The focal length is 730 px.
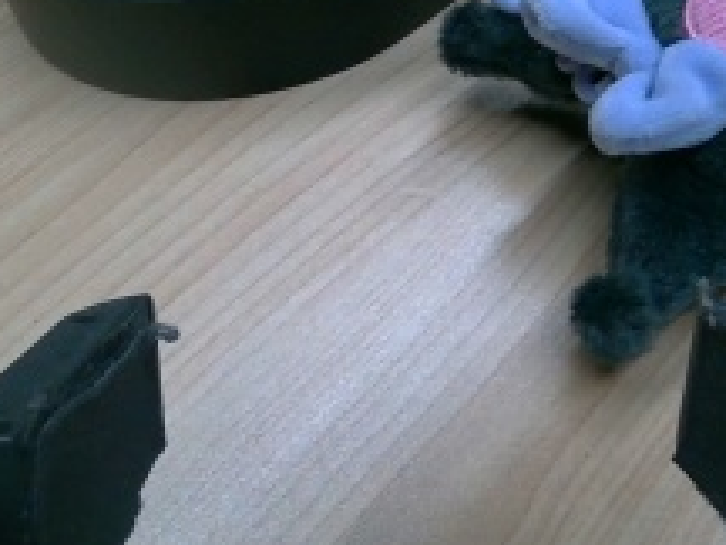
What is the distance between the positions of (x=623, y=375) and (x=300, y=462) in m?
0.066

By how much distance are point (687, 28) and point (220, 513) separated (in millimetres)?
127

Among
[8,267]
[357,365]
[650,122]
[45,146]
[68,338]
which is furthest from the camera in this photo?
[45,146]

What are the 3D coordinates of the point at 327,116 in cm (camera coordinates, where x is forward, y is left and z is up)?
(19.6, 0.9, 4.1)

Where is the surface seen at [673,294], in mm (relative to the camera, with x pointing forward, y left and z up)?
(133, -57, -4)

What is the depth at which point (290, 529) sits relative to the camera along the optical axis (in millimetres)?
131

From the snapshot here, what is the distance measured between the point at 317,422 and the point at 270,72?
0.101 metres

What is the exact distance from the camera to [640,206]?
139 mm

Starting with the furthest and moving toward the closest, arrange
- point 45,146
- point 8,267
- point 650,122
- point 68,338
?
point 45,146, point 8,267, point 650,122, point 68,338

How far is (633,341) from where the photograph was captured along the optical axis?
133 millimetres

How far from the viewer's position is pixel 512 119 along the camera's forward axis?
190 mm

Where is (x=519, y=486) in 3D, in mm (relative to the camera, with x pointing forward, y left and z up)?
(133, -29, -39)

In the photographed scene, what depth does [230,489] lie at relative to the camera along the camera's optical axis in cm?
13.7

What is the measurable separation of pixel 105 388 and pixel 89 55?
0.147 metres

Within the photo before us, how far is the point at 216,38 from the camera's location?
0.188 m

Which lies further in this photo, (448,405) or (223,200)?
(223,200)

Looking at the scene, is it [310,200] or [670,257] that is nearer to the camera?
[670,257]

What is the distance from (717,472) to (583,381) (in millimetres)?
58

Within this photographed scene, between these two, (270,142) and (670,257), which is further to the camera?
(270,142)

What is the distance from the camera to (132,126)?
200mm

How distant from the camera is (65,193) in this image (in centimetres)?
18.6

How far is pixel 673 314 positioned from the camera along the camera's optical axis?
0.441 feet

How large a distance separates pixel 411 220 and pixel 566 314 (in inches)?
1.66
